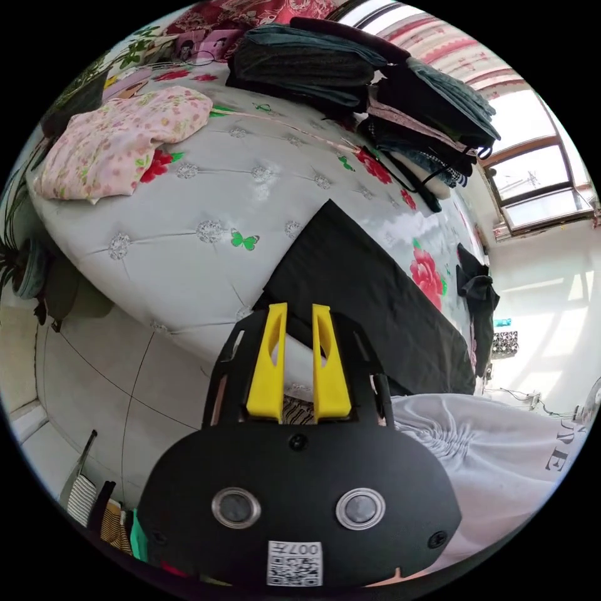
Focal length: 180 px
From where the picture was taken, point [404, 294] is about 422 millimeters away.
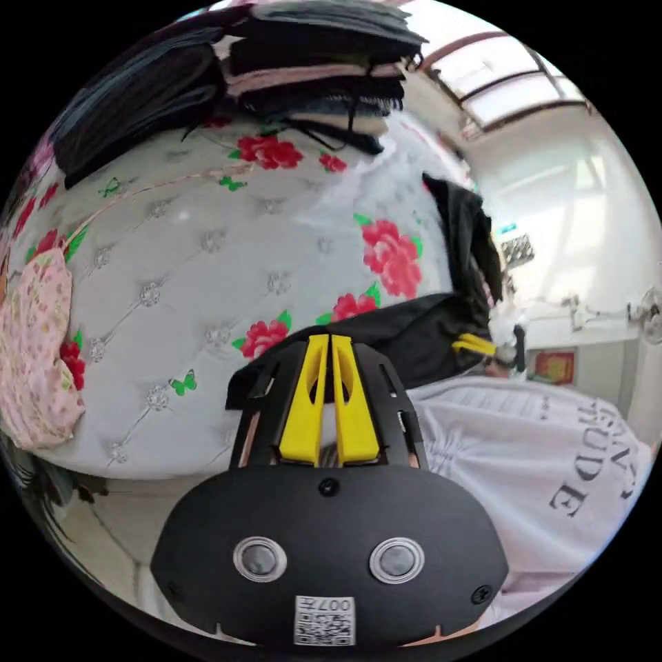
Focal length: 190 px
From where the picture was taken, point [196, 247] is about 259 millimeters away.
